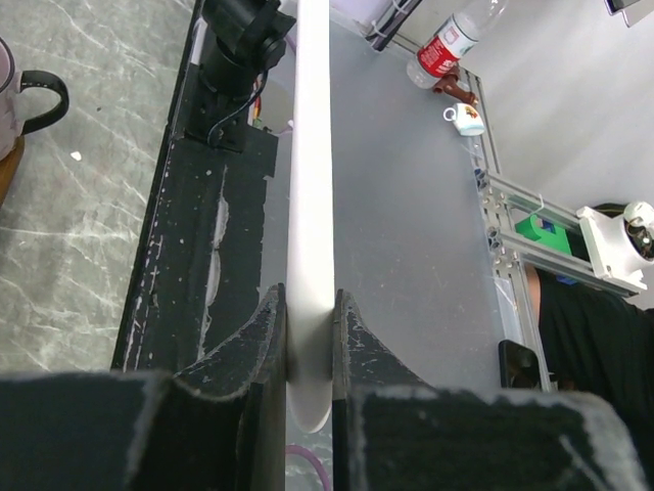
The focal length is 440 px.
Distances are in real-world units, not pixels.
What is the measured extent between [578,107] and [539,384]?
2.980ft

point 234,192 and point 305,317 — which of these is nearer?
point 305,317

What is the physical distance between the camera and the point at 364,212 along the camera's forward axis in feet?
1.957

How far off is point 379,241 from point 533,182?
1140mm

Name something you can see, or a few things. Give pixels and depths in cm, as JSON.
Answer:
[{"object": "dark handle", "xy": [59, 90], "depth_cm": 34.2}, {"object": "red label", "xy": [435, 46], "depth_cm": 75.2}]

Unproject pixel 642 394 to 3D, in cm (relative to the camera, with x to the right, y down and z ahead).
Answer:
(59.6, 28.1, 81.0)

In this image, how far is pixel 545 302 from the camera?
83.4 centimetres

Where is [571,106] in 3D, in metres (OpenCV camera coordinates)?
(0.677, -0.383, 1.199)

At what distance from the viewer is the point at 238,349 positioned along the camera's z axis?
92 millimetres

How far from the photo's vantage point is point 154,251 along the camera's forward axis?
432mm

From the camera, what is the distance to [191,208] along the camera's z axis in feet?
1.541

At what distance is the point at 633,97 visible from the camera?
1176 mm

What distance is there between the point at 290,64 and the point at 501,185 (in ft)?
1.404

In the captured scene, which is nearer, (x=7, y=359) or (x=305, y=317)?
(x=305, y=317)

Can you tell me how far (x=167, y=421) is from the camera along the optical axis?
0.033 m

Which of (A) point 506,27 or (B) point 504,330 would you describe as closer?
(B) point 504,330

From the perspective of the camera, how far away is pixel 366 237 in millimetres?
580

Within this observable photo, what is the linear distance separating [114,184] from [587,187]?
158.1cm
